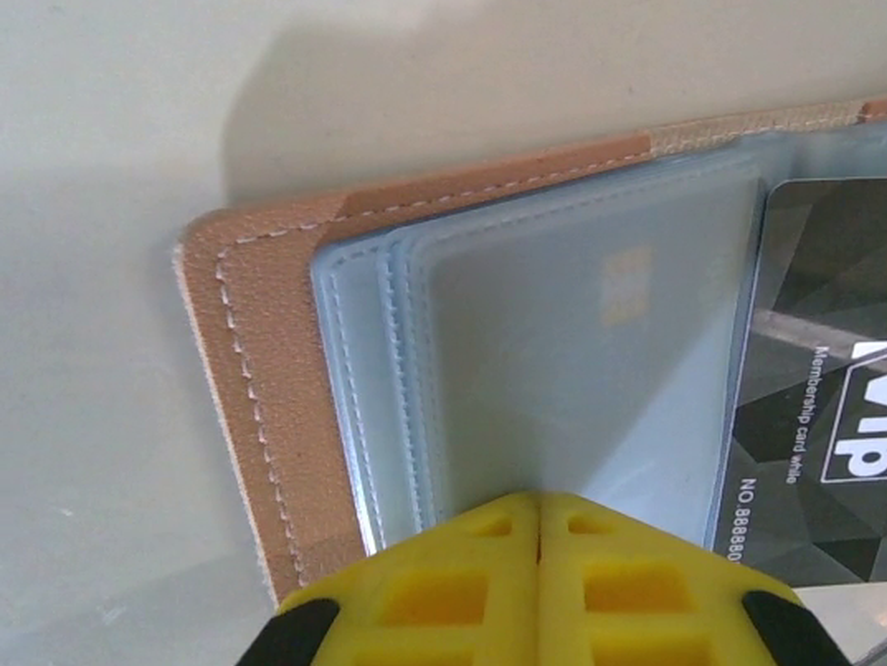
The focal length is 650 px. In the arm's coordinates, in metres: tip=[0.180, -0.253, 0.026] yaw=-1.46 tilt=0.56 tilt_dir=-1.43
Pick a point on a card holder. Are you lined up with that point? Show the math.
Card holder: at (529, 336)
Where the gripper would land: (503, 483)
Gap right in the picture ≈ 0.001 m
Gap up in the picture ≈ 0.030 m
Picture right, in the arm's axes = (cos(yaw), sin(yaw)) = (cos(-1.46), sin(-1.46)) = (0.111, -0.994)
Picture up, in the arm's axes = (-sin(yaw), cos(yaw)) = (0.994, 0.111)
Move = gap right * picture right + gap up * picture up = 0.001 * (0.111, -0.994) + 0.030 * (0.994, 0.111) = (0.030, 0.002) m
New position = tip + move = (0.180, -0.253) + (0.030, 0.002) = (0.210, -0.251) m
Length of the move = sqrt(0.030^2 + 0.002^2) = 0.030 m
Lined up (within 0.02 m)? 0.030 >= 0.02, so no
